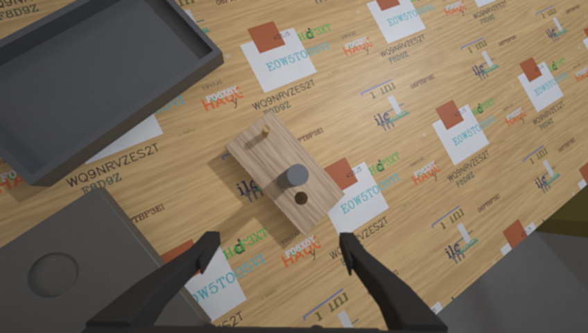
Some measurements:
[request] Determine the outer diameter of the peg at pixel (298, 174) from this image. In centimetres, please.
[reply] approx. 1.7 centimetres
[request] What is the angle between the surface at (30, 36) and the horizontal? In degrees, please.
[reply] approx. 89 degrees
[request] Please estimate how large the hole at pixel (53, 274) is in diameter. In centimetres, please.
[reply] approx. 3.7 centimetres
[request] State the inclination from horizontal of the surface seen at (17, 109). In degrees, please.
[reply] approx. 0 degrees
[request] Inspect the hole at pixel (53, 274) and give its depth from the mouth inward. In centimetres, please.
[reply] approx. 0.4 centimetres
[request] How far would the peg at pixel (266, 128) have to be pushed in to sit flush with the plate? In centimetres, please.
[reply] approx. 2.1 centimetres
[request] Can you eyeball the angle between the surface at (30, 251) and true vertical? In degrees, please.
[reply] approx. 90 degrees
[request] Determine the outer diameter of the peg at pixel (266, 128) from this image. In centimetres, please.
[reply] approx. 0.8 centimetres
